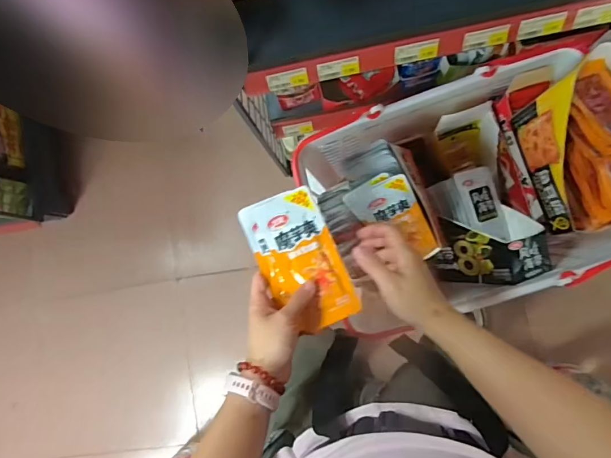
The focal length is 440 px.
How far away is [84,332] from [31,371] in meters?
0.212

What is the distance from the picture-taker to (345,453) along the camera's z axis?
1.119ft

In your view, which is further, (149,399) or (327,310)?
(149,399)

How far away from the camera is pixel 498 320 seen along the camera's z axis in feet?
4.058

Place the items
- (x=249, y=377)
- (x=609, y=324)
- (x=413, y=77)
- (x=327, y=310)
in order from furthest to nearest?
(x=609, y=324) → (x=413, y=77) → (x=327, y=310) → (x=249, y=377)

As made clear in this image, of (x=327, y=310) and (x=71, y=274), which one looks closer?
(x=327, y=310)

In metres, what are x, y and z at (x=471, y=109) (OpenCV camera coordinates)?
(0.252, -0.181, 0.673)

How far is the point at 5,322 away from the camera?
1359mm

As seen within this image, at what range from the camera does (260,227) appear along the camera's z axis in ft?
1.603

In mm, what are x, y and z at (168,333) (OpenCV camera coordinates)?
(-419, 321, 1320)

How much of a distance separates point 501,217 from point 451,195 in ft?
0.293

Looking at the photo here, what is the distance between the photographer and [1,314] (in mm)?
1361

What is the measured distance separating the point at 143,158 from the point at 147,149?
0.029 meters

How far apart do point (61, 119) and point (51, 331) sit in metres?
0.668

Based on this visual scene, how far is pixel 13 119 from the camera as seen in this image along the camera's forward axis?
1202 mm

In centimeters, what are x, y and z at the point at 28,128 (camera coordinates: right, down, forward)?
(-79.0, -28.7, 124.3)

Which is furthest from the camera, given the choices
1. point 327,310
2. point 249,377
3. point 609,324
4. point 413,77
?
point 609,324

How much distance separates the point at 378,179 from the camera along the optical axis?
1.878ft

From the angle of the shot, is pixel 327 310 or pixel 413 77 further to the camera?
pixel 413 77

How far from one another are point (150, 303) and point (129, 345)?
15.0 cm

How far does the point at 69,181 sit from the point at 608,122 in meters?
1.376

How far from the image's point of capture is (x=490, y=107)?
666 mm

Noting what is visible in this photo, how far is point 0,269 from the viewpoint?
138.6cm
